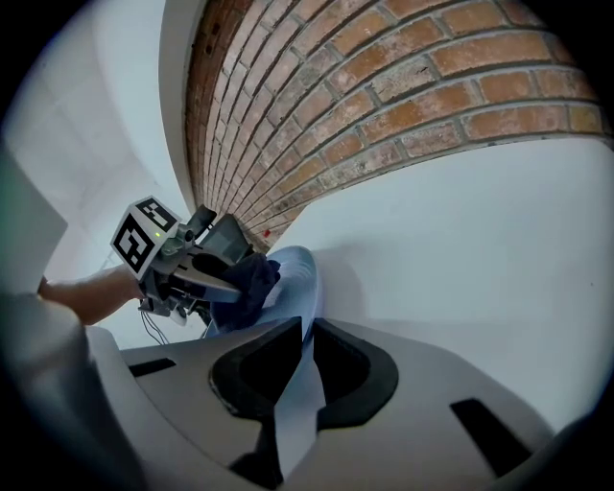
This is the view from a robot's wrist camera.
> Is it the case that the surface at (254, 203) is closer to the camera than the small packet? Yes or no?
Not in this picture
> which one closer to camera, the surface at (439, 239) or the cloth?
The surface at (439, 239)
